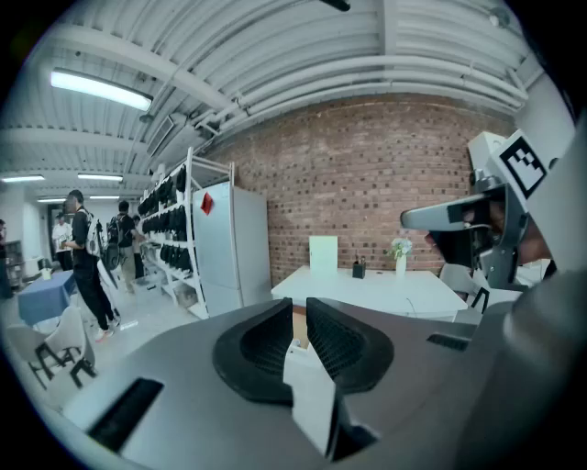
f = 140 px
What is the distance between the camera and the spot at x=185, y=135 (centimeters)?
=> approximately 137.2 centimeters
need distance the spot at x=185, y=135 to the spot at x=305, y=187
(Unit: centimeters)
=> approximately 186.5 centimeters
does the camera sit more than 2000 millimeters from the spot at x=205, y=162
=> no
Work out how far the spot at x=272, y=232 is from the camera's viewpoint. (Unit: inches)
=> approximately 59.9 inches
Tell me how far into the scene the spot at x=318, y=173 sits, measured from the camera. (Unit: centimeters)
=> approximately 125.8 centimeters
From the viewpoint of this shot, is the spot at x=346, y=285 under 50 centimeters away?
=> no
